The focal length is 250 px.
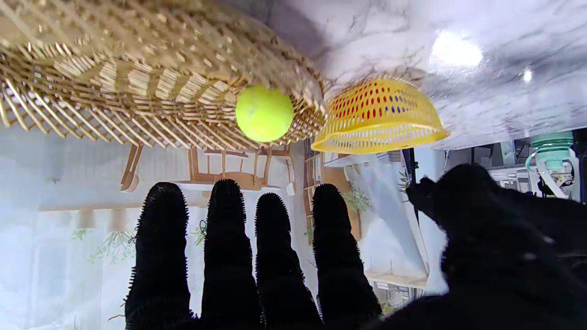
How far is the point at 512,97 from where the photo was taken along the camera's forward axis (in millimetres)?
400

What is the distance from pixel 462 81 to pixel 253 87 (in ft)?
0.928

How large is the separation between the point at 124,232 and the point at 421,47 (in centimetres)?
64.8

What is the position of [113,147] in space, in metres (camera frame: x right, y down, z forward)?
(-0.409, -0.048, 0.586)

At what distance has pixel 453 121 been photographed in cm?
52.5

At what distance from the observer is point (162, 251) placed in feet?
0.313

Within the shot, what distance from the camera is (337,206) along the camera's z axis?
0.123 m

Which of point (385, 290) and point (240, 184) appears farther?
point (385, 290)

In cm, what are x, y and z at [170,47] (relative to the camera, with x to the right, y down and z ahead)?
(-6.6, -6.8, 14.0)

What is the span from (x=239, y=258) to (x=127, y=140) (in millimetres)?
290

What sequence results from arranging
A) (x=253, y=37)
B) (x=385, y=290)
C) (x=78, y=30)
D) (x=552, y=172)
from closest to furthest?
(x=78, y=30) < (x=253, y=37) < (x=552, y=172) < (x=385, y=290)

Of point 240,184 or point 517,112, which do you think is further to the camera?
point 240,184

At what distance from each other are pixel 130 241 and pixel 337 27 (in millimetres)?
601

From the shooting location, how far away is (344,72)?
0.979ft

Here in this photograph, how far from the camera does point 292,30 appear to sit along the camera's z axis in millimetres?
220

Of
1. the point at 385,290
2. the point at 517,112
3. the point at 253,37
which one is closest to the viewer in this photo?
the point at 253,37

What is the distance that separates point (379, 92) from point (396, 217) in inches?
39.91

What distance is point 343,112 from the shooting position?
32.6 centimetres

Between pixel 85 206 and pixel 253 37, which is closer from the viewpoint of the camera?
pixel 253 37

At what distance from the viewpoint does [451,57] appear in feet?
0.895

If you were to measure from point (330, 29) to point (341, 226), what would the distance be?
0.595 ft

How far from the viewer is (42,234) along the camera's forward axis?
479mm

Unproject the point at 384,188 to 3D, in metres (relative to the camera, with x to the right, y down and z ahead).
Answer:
(0.460, 0.099, 1.192)
